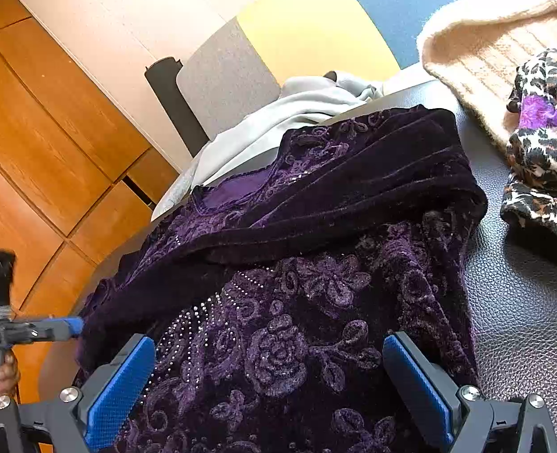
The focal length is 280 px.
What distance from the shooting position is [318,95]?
656 millimetres

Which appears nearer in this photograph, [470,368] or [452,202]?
[470,368]

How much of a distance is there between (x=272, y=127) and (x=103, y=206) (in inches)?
36.46

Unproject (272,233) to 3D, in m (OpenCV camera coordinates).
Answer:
(-0.004, 0.005, 0.188)

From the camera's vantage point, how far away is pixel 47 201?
887 mm

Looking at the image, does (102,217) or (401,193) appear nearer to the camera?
(401,193)

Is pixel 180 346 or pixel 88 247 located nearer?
pixel 180 346

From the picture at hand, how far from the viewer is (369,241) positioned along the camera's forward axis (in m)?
0.152

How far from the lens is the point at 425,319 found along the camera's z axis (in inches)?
3.87

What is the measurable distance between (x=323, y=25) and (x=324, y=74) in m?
0.168

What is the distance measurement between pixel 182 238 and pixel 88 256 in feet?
3.144

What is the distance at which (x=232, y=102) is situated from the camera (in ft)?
3.025

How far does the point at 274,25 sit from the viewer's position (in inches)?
27.97

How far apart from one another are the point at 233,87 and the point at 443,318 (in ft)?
3.233

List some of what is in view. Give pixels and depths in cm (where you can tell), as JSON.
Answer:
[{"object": "cream ribbed knit", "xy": [487, 47]}, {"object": "pale grey garment", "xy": [290, 115], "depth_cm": 65.9}, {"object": "headboard", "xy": [313, 25], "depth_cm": 67.0}, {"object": "cupboards", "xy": [10, 133]}]

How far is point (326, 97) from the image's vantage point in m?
0.645

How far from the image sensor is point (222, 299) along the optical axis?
195mm

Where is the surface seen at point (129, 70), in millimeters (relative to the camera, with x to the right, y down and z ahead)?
(-773, -856, 1133)
